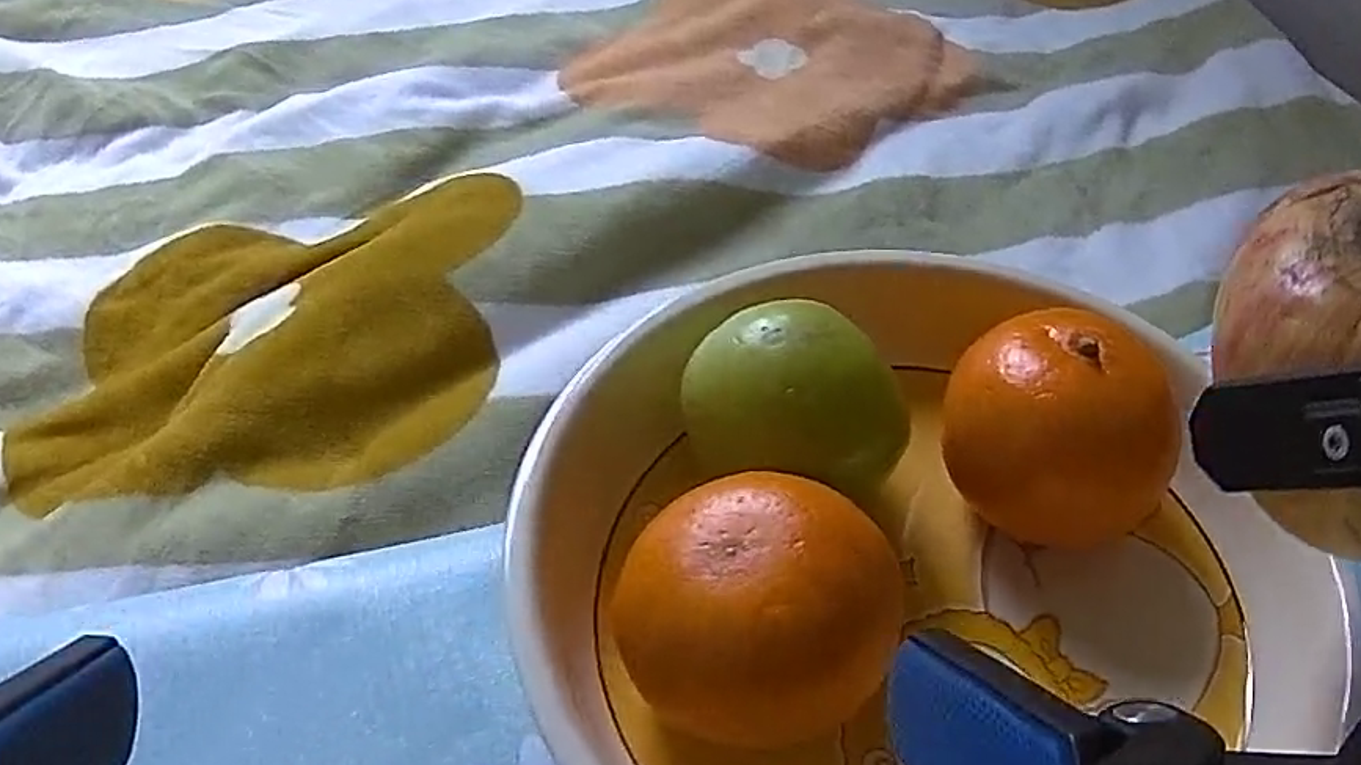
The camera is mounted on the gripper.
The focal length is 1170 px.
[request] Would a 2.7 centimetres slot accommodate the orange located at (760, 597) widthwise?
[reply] no
